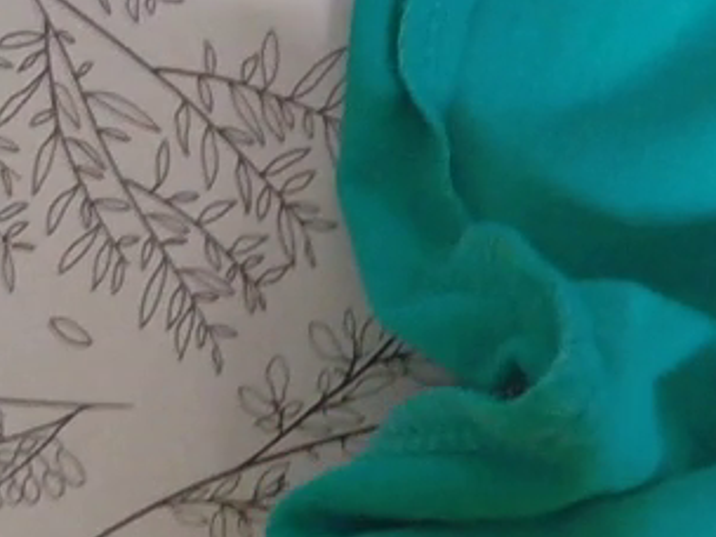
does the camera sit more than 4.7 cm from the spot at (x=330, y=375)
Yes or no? Yes
